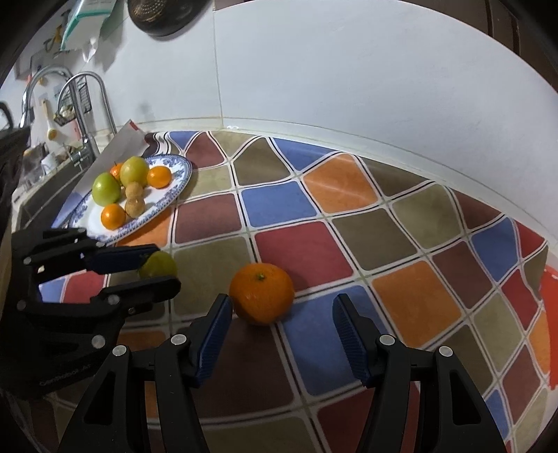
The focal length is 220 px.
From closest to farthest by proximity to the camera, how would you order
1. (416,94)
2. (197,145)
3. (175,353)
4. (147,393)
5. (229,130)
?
(175,353) < (147,393) < (416,94) < (229,130) < (197,145)

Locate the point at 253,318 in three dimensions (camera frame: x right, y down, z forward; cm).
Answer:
(-1.8, 4.8, 12.5)

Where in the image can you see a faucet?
[77, 106]

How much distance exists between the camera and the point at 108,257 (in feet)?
0.364

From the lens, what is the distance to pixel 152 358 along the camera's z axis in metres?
0.065

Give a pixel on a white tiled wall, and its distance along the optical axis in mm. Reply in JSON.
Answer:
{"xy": [348, 70], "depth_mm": 173}

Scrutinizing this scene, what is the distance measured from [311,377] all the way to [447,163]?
25.9 cm

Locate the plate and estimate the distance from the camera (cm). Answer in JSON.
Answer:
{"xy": [181, 174], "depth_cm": 26.5}

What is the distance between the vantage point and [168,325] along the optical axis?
0.135m

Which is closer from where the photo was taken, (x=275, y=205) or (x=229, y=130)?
(x=275, y=205)

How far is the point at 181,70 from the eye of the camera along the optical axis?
24.7 cm

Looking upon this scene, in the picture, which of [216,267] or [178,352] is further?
[216,267]

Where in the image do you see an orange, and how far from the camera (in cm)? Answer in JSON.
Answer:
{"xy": [262, 292], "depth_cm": 12.2}

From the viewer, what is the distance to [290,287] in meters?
0.131

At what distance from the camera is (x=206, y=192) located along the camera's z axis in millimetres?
248

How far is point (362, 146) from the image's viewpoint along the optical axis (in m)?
0.226

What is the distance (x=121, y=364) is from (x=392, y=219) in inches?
9.79

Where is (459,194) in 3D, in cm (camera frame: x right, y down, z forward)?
(19.5, -4.9, 17.3)

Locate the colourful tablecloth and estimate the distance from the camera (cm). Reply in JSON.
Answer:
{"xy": [307, 251], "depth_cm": 18.4}

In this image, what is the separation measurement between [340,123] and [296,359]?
0.247 meters

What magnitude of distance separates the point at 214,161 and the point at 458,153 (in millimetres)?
332

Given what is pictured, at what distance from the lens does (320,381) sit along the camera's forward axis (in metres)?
0.112
